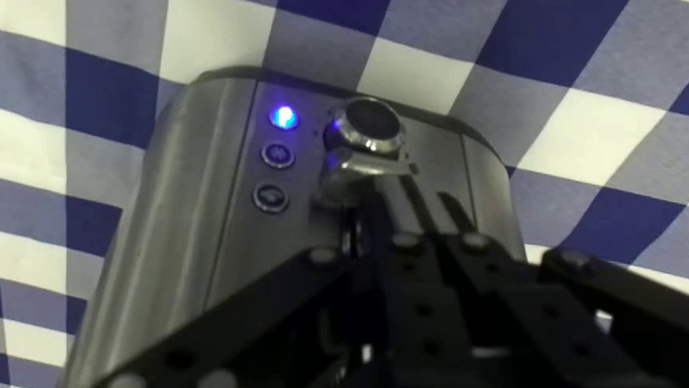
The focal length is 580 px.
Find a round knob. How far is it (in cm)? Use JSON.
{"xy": [367, 128], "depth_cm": 18.6}
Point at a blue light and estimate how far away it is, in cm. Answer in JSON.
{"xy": [283, 117], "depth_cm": 19.8}
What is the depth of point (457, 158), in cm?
20.7
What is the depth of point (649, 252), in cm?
27.7
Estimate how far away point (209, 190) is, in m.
0.17
